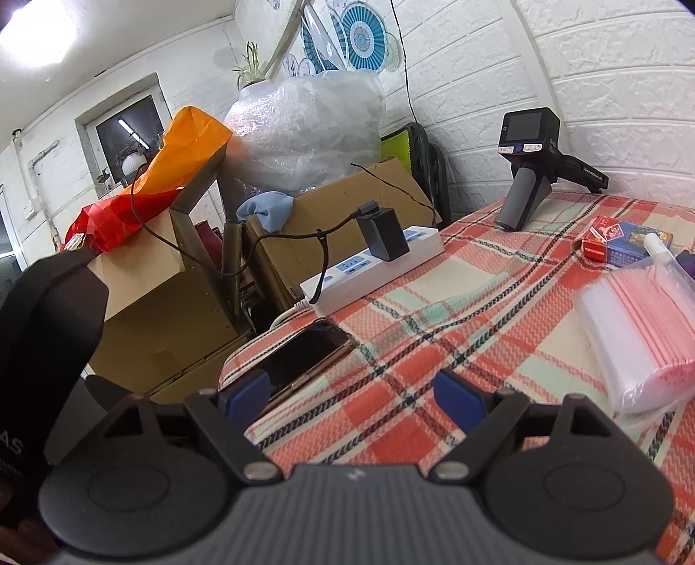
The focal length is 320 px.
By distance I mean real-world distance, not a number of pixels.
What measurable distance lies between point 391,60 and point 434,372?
0.75 m

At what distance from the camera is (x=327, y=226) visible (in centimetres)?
52.9

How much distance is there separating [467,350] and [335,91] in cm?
59.5

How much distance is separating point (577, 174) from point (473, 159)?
0.979ft

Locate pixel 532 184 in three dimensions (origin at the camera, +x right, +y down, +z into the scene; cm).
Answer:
(23.6, -15.8, 36.4)

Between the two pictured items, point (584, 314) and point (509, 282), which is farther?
point (509, 282)

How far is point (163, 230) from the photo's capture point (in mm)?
430

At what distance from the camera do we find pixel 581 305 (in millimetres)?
188

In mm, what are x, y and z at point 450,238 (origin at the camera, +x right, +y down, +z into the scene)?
(131, -88, 428)

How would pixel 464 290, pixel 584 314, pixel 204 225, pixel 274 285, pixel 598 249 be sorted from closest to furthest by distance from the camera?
pixel 584 314, pixel 598 249, pixel 464 290, pixel 274 285, pixel 204 225

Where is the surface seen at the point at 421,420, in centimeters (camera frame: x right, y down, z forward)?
(4.2, 7.5, 19.4)

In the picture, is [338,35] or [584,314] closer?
[584,314]

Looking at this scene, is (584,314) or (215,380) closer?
(584,314)

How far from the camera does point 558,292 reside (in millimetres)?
237

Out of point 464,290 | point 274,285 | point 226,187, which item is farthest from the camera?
point 226,187

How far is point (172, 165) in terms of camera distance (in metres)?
0.47

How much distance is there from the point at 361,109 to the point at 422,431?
2.101ft

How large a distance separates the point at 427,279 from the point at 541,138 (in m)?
0.24

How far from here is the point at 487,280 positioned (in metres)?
0.31

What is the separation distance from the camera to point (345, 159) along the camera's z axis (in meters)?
0.61

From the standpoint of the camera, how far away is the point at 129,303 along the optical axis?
0.38 metres

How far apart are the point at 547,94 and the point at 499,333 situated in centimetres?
42.0

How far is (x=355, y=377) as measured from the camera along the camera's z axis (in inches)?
10.02
